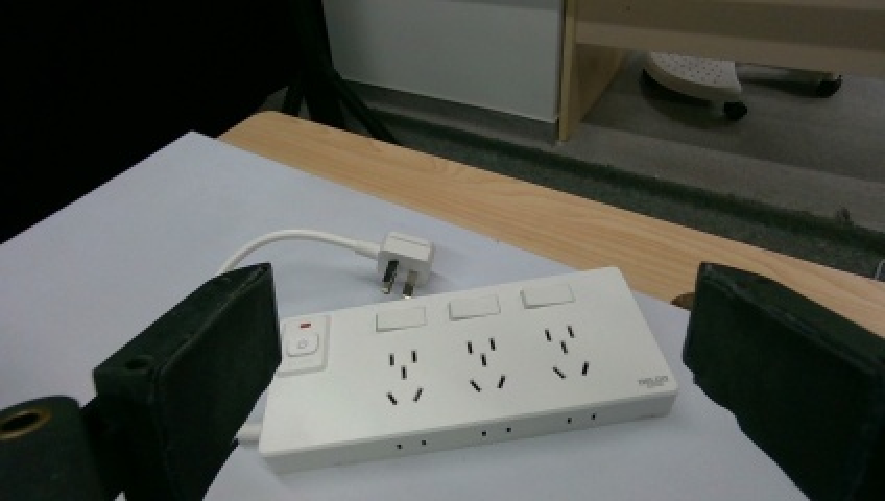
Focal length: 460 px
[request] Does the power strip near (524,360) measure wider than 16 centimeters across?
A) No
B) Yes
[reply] A
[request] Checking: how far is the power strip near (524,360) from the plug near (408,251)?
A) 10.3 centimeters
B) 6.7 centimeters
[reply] A
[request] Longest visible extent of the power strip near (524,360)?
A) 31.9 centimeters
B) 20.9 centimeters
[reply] B
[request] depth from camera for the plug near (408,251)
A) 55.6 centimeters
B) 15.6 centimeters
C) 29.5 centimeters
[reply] C
